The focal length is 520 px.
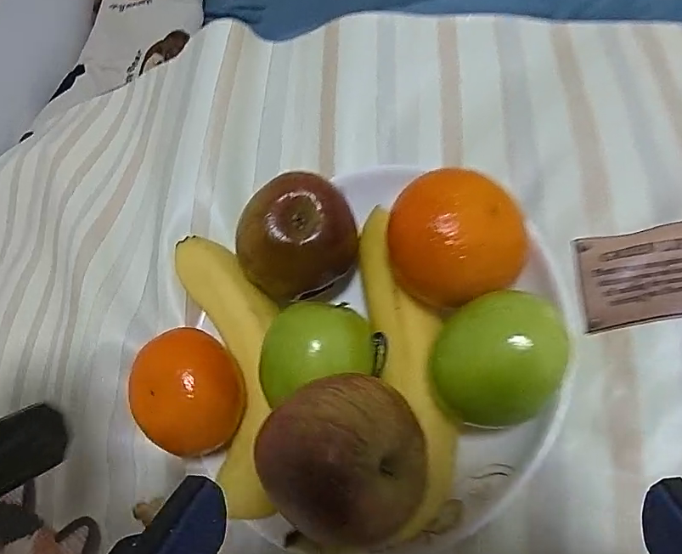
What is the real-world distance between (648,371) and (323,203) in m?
0.17

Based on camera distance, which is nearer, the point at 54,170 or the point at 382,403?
the point at 382,403

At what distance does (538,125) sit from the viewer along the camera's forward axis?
10.95 inches

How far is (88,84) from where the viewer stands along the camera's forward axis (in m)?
1.03

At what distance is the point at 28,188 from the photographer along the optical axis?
0.39 metres

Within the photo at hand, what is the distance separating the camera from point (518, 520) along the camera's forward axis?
195 millimetres

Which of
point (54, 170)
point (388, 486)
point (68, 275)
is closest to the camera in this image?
point (388, 486)

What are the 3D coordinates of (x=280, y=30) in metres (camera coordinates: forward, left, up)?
(1.010, 0.142, 0.512)

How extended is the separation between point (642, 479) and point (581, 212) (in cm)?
13.1

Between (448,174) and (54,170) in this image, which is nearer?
(448,174)

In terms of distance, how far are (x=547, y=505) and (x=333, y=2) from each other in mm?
1059

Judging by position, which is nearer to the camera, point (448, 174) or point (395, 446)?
point (395, 446)

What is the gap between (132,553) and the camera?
0.08 meters

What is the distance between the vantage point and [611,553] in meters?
0.17

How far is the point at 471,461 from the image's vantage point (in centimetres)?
21.7

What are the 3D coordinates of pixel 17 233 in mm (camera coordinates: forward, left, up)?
(381, 274, 43)

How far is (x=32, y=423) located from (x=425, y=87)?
0.29m

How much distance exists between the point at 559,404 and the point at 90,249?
0.30 metres

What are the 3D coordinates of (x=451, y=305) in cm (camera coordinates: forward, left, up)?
(22.4, -4.8, -1.2)

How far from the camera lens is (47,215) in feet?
1.19

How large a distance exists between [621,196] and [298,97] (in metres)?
0.22

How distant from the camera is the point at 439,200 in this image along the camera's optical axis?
218mm

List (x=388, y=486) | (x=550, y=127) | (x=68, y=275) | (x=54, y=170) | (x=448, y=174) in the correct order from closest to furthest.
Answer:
1. (x=388, y=486)
2. (x=448, y=174)
3. (x=550, y=127)
4. (x=68, y=275)
5. (x=54, y=170)
